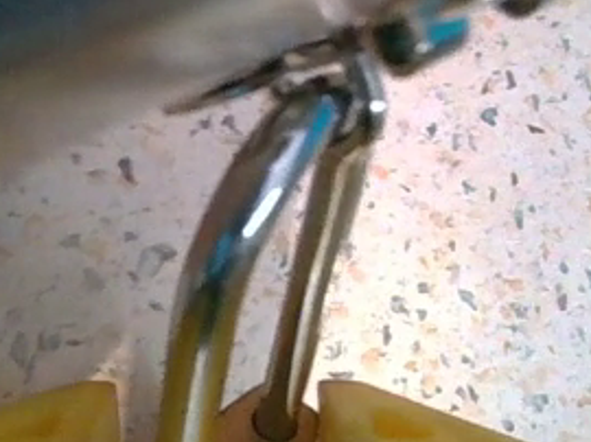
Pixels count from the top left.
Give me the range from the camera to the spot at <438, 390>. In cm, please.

It's roughly 13.7 cm from the lens.

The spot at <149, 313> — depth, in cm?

That's 10.9 cm.

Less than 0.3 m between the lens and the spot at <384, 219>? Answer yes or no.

Yes

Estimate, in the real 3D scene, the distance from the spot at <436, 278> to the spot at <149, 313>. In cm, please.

That's roughly 5.1 cm.

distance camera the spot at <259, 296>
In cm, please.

11.9 cm or so.

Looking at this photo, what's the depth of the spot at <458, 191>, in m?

About 0.146 m.

